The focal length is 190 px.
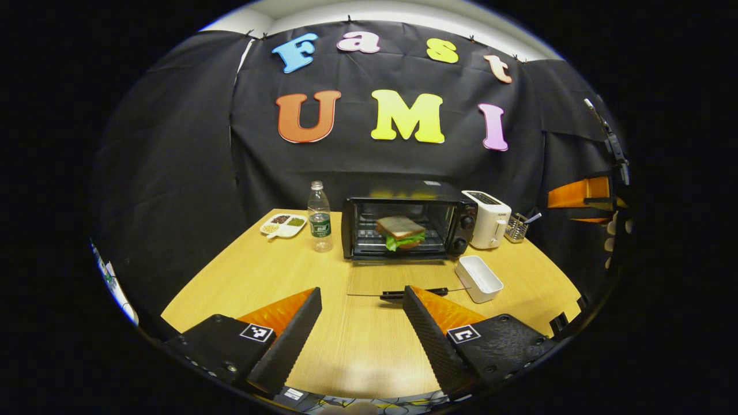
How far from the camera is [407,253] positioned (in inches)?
17.57

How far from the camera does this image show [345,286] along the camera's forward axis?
0.374m

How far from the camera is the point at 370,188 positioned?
0.476 metres

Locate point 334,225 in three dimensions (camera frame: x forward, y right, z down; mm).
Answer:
(635, -114, 51)

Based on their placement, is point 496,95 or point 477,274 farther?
point 496,95

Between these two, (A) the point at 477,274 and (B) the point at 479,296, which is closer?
(B) the point at 479,296

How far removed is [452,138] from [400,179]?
13.16 inches

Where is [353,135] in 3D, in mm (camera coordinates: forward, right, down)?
(705, -58, -361)

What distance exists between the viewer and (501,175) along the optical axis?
2.483 ft

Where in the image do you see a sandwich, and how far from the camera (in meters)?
(400,232), 0.442 meters

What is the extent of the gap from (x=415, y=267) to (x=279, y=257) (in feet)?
1.182

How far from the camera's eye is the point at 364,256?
44.3 cm

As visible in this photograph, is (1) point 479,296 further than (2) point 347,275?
No

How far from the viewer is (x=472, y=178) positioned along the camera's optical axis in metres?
0.768

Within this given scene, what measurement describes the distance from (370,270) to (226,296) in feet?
1.194

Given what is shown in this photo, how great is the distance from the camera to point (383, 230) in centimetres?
48.9

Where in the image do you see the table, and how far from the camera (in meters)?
[253, 276], 0.364 meters

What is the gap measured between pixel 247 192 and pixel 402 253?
0.781 meters

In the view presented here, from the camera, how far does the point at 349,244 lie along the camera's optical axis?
1.410ft
